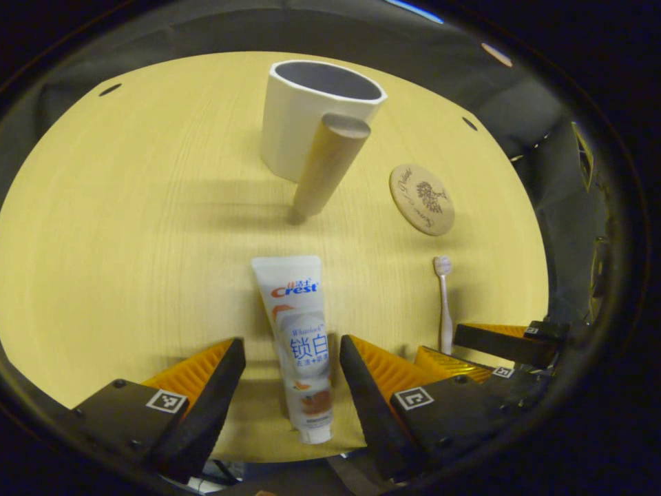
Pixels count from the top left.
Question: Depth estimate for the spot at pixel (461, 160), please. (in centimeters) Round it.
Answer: It's roughly 33 cm from the lens.

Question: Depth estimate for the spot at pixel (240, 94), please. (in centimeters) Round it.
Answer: 22 cm.

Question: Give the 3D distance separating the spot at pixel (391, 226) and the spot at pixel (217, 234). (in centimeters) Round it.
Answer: That's roughly 17 cm.

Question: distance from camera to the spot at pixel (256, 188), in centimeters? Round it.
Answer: I'd estimate 19 cm.

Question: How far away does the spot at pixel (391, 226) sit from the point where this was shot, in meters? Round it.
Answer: Close to 0.22 m.

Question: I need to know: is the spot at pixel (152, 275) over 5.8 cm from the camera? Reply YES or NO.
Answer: YES

